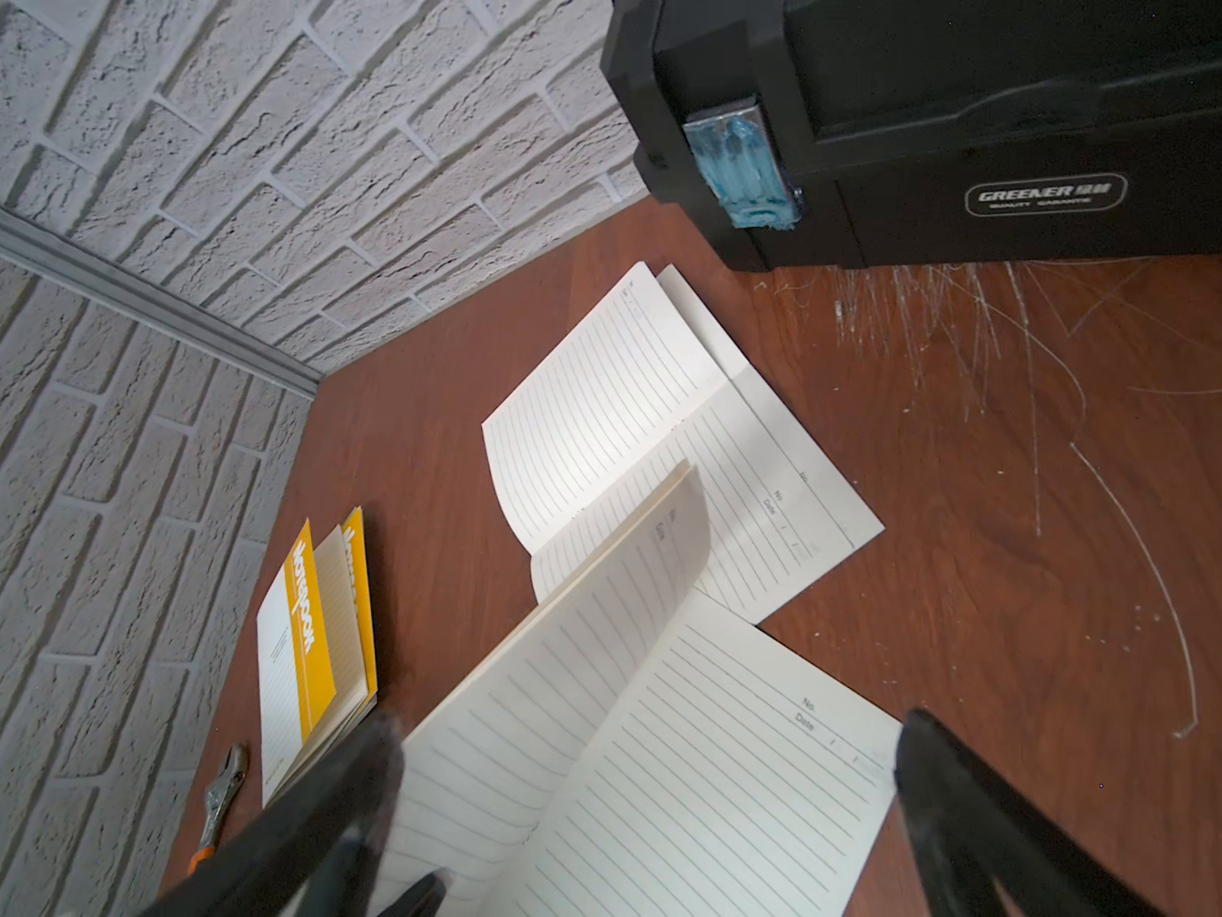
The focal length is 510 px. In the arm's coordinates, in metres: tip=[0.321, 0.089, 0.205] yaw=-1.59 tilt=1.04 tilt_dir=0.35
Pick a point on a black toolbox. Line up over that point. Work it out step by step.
Black toolbox: pixel (1055, 119)
Going straight down, the gripper lands at: (874, 740)
Gap right in the image ≈ 0.117 m
Gap up in the image ≈ 0.189 m
Image right, in the arm's axes = (cos(yaw), sin(yaw)) = (cos(-1.59), sin(-1.59)) = (-0.019, -1.000)
Image up, in the arm's axes = (-sin(yaw), cos(yaw)) = (1.000, -0.019)
Move = gap right * image right + gap up * image up = 0.117 * (-0.019, -1.000) + 0.189 * (1.000, -0.019) = (0.187, -0.121) m
Goal = tip + move = (0.321, 0.089) + (0.187, -0.121) = (0.508, -0.032) m
Distance to move = sqrt(0.187^2 + (-0.121)^2) = 0.223 m
Lined up already (within 0.02 m)? 0.223 >= 0.02, so no
